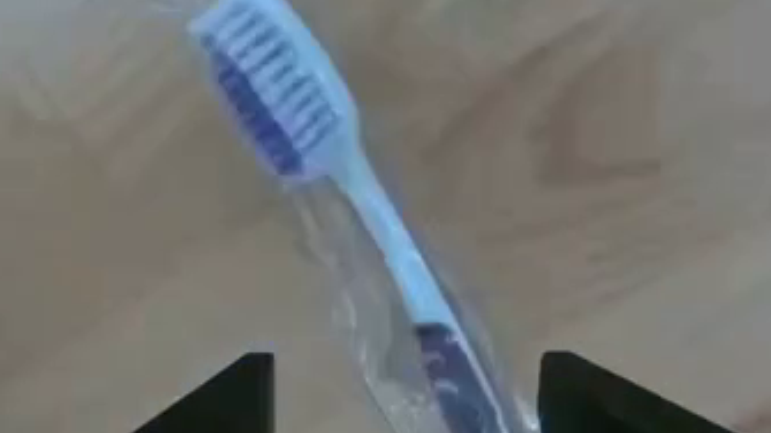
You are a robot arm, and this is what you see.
[request] Which ways, and how much each, should the gripper shift so its fingertips land on the wrapped toothbrush located at (364, 252)? I need it in cm.
[reply] 0.5 cm left / 0.8 cm up / 3.2 cm forward
